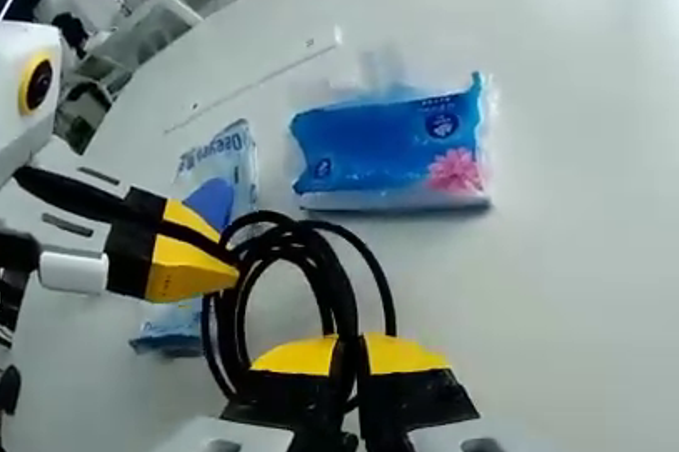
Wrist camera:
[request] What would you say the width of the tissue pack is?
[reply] 77mm.
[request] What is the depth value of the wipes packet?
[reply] 322mm.
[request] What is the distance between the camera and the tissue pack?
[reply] 228mm.
